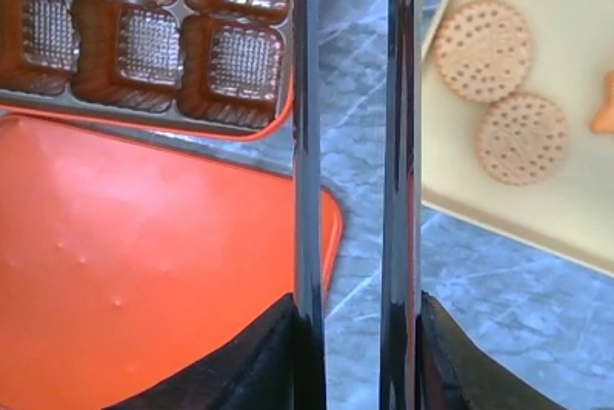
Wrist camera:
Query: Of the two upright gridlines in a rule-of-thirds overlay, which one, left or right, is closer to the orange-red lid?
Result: Left.
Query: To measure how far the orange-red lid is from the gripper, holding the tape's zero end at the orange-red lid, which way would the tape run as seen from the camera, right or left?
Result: Right.
